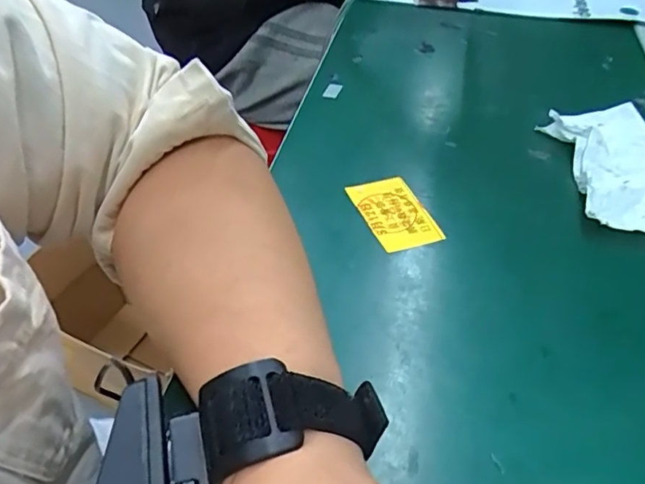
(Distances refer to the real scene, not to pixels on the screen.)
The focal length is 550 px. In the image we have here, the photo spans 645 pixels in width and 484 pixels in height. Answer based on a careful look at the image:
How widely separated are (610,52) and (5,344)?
21.18 inches

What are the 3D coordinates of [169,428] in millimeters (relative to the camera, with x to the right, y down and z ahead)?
(-56, 69, 209)

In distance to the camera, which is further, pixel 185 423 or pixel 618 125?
pixel 618 125

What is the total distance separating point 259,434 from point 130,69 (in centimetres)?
19.6

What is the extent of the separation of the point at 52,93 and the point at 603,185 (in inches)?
12.15

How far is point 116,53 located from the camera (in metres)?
0.28

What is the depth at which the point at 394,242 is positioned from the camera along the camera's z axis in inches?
12.89

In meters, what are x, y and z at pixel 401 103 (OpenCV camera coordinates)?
(0.074, -0.130, 0.516)

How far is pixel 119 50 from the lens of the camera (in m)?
0.28

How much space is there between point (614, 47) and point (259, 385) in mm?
503

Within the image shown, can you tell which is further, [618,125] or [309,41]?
[309,41]

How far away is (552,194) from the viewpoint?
0.37 metres

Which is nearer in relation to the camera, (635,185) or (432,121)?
(635,185)

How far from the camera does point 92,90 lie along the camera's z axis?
0.26 metres

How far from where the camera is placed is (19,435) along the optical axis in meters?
0.21

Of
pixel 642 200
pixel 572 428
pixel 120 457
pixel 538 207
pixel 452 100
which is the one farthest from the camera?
pixel 452 100

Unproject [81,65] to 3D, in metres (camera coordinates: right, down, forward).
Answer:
(-0.109, -0.080, 0.258)

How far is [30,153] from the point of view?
0.25m

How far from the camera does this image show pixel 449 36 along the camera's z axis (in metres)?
0.54

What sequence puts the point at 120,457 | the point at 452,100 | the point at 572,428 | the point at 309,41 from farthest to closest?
the point at 309,41, the point at 452,100, the point at 572,428, the point at 120,457

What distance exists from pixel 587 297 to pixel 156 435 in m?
0.23

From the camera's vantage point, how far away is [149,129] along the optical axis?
0.888 feet

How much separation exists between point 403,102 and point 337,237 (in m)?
0.23
